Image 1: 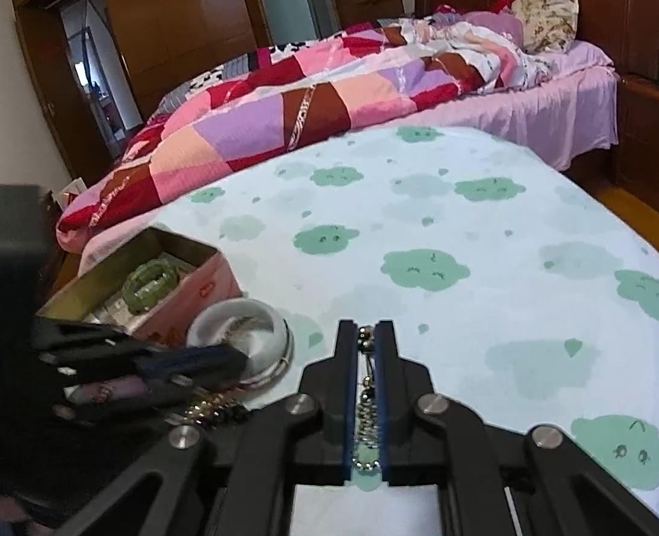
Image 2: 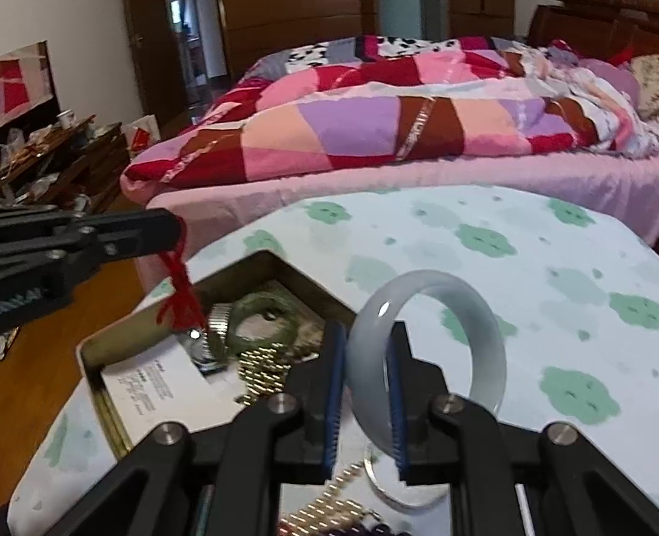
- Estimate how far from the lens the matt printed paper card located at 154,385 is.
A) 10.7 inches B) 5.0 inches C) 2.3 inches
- A
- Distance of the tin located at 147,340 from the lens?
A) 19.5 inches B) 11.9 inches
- B
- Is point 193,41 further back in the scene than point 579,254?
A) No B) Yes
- B
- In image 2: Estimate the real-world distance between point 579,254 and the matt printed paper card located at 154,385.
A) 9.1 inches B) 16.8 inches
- B
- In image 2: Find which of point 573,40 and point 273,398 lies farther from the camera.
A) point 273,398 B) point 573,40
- B
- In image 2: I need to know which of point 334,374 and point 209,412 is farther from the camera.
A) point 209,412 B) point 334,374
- A
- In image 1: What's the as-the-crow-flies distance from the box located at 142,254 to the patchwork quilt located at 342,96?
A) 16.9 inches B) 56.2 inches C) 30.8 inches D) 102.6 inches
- C
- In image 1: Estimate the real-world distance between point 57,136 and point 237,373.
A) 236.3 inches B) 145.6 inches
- B
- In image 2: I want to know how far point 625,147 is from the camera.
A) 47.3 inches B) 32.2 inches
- B
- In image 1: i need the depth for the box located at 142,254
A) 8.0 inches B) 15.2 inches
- B
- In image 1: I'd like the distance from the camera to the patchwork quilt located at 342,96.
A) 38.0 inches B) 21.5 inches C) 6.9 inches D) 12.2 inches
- A
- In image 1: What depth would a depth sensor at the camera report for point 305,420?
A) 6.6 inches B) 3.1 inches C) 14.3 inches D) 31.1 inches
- B
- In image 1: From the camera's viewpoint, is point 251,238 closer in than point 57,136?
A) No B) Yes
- B
